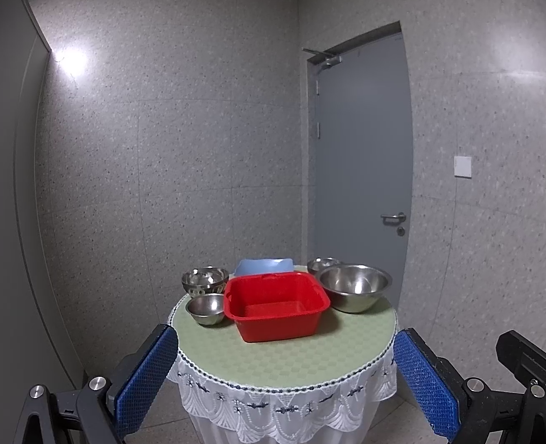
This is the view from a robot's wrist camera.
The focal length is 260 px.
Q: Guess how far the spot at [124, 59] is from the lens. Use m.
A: 1.191m
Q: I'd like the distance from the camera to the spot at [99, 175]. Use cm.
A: 126.4cm
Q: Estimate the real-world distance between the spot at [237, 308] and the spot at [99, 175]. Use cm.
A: 126.0cm
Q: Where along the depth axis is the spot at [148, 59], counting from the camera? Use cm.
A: 127.0cm
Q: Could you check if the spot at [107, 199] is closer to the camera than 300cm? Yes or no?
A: yes
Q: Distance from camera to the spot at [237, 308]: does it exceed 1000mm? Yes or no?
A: no
